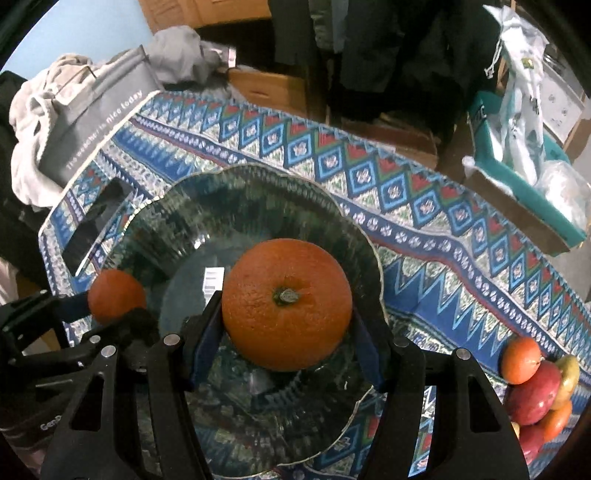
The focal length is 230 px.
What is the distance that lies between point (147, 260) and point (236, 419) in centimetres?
18.4

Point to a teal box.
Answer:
(517, 184)

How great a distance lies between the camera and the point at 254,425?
13.6 cm

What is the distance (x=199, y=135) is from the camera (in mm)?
277

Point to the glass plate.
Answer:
(243, 184)

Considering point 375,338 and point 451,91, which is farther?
point 451,91

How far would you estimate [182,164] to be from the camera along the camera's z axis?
0.27m

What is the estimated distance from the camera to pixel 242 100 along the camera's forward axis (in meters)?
0.73

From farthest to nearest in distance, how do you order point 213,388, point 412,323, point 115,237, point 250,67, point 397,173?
point 250,67, point 115,237, point 397,173, point 213,388, point 412,323

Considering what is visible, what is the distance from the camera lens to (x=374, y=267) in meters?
0.13

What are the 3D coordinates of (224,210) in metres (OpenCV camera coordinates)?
(-0.061, -0.028, 0.220)

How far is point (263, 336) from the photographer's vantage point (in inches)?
3.26

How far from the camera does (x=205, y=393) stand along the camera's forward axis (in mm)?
156

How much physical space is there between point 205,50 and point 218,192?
637 mm

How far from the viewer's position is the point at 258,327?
0.08 meters

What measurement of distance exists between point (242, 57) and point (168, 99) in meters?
0.56

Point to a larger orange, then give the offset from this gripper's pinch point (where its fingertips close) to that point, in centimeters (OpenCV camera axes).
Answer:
(286, 302), offset (-0.1, -1.2, -4.5)

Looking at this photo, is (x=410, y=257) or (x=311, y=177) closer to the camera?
(x=410, y=257)

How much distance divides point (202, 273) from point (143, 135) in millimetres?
293

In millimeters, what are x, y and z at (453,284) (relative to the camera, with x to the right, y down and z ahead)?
(130, 35, 139)
